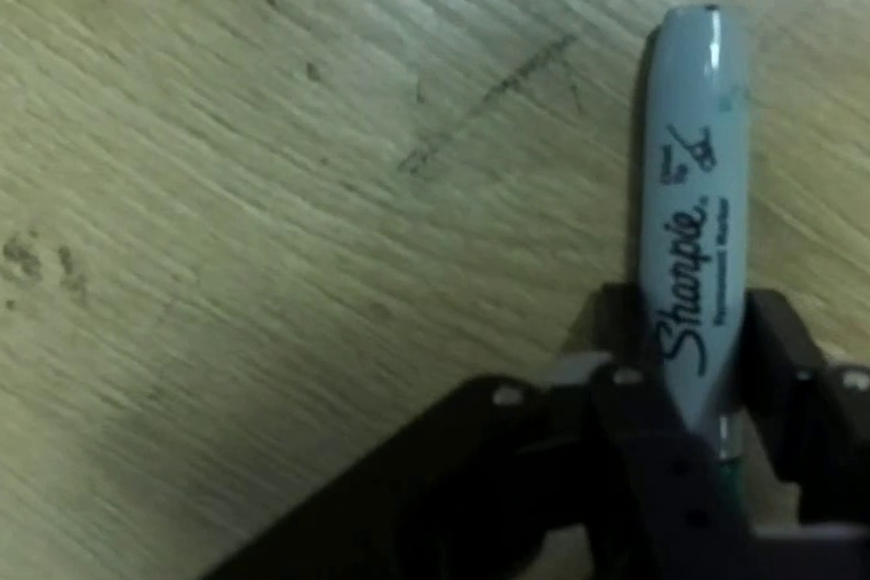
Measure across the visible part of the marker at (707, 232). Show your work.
True size ≈ 2.0 cm
Edge pixels: (639, 231), (745, 234)
Size in the image = √((745 − 639)² + (234 − 231)²) = 106 px
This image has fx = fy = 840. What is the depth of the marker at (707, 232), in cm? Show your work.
Depth = focal length × true size ÷ size in the image = 840 × 2.0 ÷ 106 = 15.8 cm
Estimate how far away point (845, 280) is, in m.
0.170
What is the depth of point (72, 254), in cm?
16.2
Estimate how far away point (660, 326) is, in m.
0.158
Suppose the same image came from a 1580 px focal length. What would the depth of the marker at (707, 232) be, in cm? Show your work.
Depth = focal length × true size ÷ size in the image = 1580 × 2.0 ÷ 106 = 29.8 cm
